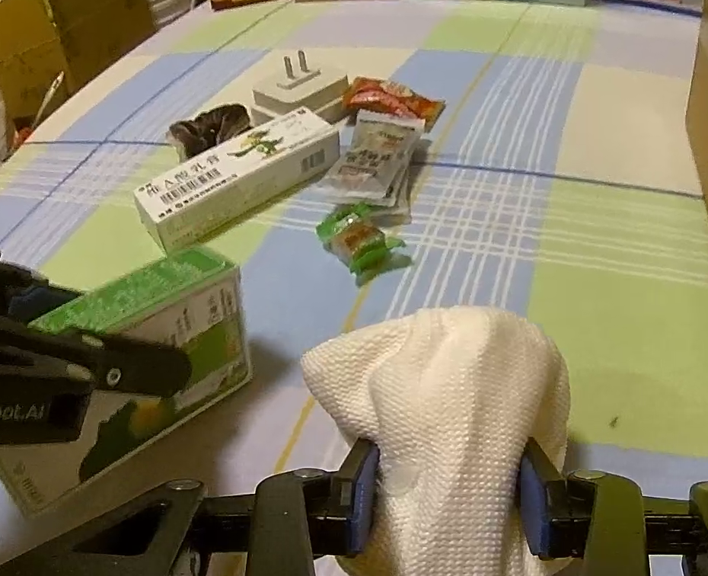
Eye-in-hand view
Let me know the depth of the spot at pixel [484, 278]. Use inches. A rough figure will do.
10
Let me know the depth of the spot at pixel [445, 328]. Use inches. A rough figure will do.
5
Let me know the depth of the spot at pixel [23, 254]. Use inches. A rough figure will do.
14
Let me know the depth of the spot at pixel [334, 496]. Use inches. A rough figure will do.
4
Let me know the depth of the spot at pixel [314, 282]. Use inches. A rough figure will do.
11
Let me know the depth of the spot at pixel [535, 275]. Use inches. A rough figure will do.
10
